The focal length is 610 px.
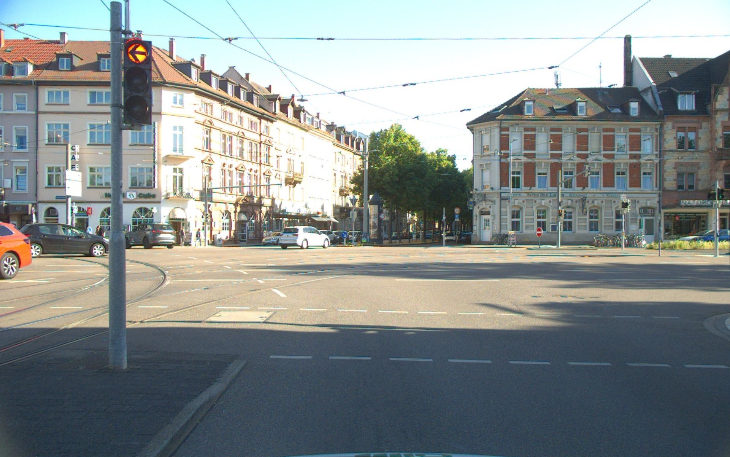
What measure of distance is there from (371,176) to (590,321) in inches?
2325

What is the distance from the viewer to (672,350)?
25.8 ft

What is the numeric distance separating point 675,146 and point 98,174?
178 feet

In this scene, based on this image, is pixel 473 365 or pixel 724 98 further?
pixel 724 98

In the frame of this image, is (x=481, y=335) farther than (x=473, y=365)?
Yes

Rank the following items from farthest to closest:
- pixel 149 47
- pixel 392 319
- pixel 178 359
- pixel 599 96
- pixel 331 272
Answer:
pixel 599 96, pixel 331 272, pixel 392 319, pixel 178 359, pixel 149 47

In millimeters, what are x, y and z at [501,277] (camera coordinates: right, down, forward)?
(3770, 1457, 17768)

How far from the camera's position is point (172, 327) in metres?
8.54

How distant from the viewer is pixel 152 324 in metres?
8.89

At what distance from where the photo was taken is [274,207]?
251 feet

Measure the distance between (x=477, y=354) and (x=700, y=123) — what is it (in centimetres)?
5996

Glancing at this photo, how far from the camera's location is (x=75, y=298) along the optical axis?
11970 millimetres

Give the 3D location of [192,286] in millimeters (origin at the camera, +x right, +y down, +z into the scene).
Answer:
(-4191, 1380, 14453)

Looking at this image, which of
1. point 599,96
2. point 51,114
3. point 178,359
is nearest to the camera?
point 178,359

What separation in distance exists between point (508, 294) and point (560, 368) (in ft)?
22.3

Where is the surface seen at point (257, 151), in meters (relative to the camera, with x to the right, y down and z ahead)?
(-13.49, -8.34, 72.85)

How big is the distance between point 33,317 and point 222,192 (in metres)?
56.1

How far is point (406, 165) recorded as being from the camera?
224 feet

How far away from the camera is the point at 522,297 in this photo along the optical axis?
13.1 meters

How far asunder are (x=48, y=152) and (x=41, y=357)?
188ft

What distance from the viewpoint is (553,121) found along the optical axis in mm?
57557

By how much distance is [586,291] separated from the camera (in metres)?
14.5

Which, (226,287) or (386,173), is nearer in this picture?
(226,287)
